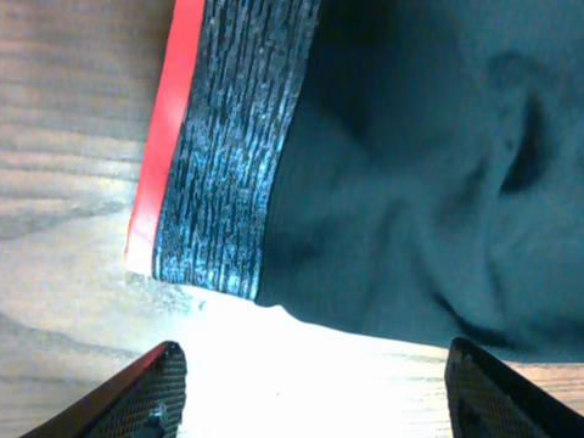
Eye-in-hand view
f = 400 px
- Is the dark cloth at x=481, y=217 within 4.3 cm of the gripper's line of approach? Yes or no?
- no
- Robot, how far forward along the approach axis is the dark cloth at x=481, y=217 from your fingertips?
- 3.2 in
